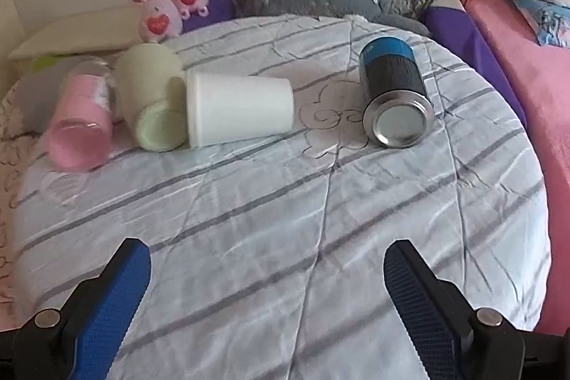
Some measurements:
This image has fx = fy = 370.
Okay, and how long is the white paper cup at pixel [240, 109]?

approx. 96 mm

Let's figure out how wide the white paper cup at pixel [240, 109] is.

approx. 59 mm

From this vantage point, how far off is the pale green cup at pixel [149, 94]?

approx. 322 mm

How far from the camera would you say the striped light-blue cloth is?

approx. 277 mm

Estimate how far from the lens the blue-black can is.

approx. 292 mm

